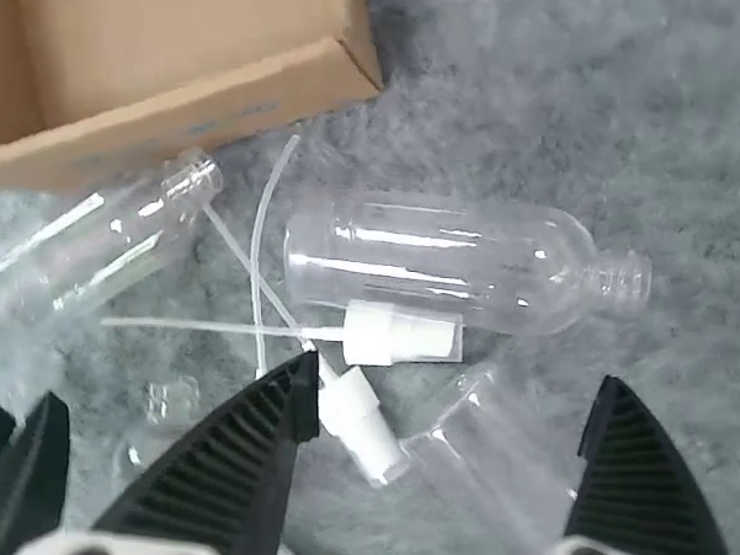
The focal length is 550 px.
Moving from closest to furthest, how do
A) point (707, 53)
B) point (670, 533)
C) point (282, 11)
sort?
point (670, 533) < point (707, 53) < point (282, 11)

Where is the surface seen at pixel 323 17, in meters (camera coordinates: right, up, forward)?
(-0.018, 0.100, 0.216)

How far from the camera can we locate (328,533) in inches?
8.96

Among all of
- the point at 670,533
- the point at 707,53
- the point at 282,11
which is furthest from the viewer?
the point at 282,11

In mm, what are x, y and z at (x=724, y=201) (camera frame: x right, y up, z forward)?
(117, 25, 184)

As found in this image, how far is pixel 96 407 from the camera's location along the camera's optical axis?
0.253 meters

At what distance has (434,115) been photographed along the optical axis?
0.675 ft

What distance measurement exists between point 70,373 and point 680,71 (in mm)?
275

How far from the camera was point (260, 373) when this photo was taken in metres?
0.231

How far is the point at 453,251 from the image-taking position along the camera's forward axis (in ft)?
0.675

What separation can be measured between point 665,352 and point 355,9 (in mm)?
155

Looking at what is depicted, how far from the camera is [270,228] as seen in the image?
0.226 m

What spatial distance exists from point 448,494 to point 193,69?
0.201 m

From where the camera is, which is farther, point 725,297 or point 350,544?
point 350,544

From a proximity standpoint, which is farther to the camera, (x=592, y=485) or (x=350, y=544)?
(x=350, y=544)

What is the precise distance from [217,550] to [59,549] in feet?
0.067

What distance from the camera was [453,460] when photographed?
21.1cm

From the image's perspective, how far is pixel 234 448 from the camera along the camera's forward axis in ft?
0.328

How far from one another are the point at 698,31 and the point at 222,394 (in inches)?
8.76

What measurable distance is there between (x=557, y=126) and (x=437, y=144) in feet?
0.138

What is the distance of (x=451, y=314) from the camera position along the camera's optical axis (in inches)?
8.18

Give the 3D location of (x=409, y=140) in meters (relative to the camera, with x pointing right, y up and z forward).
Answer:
(0.015, 0.051, 0.209)

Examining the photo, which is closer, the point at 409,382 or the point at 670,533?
the point at 670,533
